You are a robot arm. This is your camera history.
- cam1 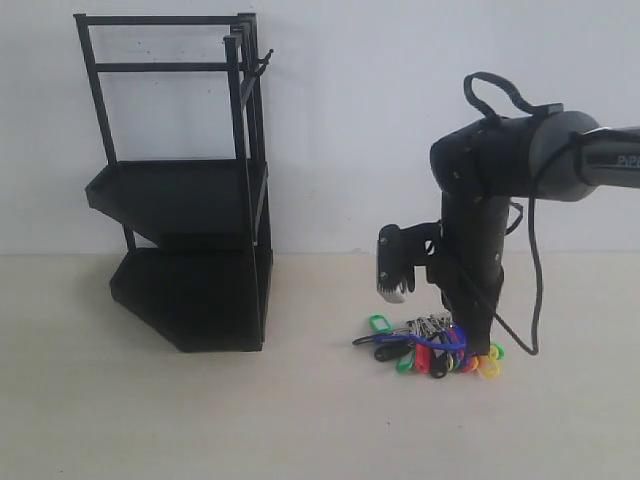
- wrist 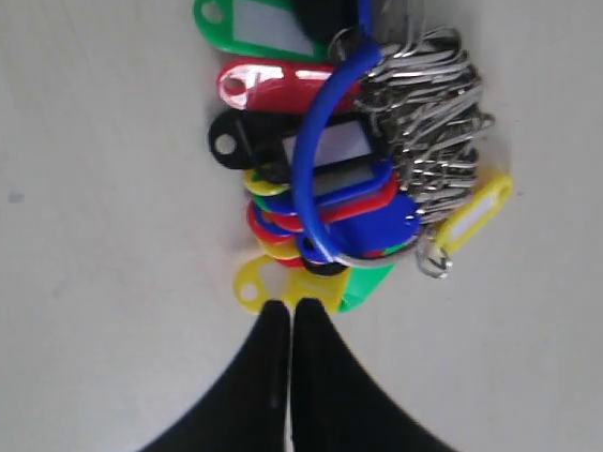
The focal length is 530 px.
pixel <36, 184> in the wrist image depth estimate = 6.7 in.
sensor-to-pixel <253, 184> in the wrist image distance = 7.0 in.
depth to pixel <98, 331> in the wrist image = 7.9 in.
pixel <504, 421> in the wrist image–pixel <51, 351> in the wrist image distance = 9.5 in.
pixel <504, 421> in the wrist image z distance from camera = 12.0 in.
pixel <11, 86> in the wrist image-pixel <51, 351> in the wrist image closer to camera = Pixel <11, 86> in the wrist image.
